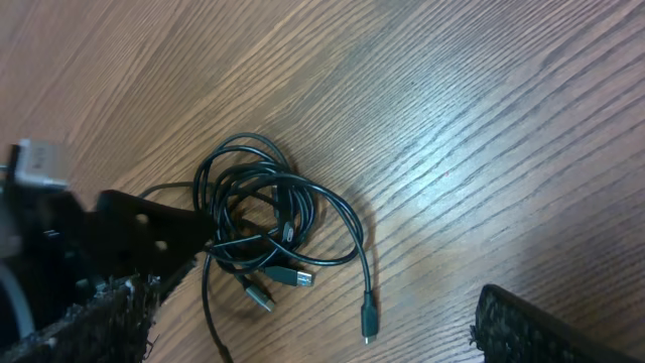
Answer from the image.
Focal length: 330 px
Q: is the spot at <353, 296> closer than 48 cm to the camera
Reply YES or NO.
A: YES
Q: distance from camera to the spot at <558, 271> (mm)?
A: Close to 199 mm.
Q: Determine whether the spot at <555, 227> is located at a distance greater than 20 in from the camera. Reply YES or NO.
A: NO
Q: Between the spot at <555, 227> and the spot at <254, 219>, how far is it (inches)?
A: About 9.0 in apart.
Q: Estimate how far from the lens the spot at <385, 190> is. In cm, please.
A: Roughly 24.9 cm.
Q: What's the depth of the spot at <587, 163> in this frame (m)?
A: 0.195 m or so.
